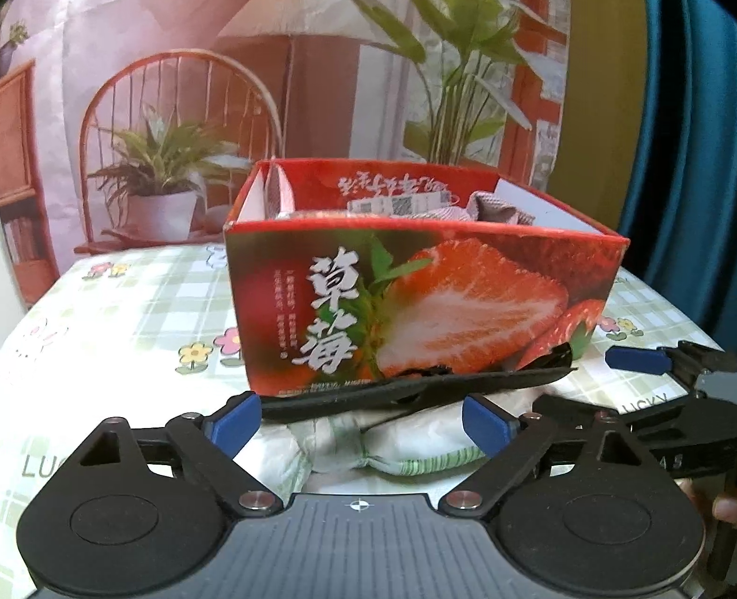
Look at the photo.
### Which one is deeper in the image, the point at column 234, row 271 or the red strawberry-printed cardboard box @ column 423, row 306?
1. the point at column 234, row 271 2. the red strawberry-printed cardboard box @ column 423, row 306
2

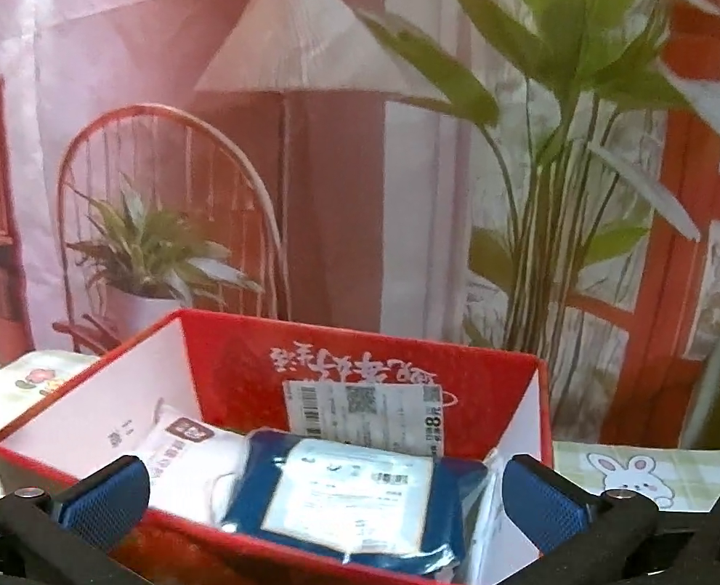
### Which one is deeper in the image, the white pack @ column 192, row 449 or the blue pack @ column 352, row 500?
1. the white pack 2. the blue pack
1

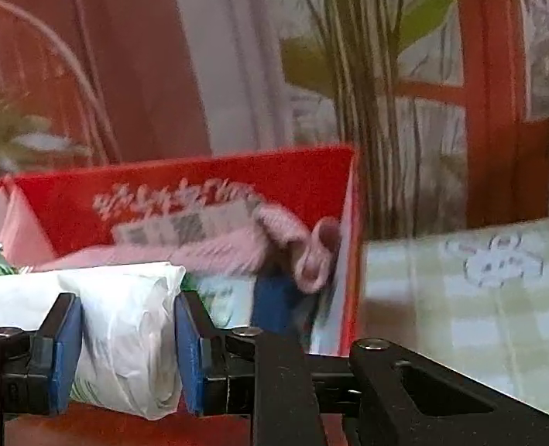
### Which one is deeper in the image, the point at column 242, row 189 or the point at column 466, row 18?
1. the point at column 466, row 18 2. the point at column 242, row 189
1

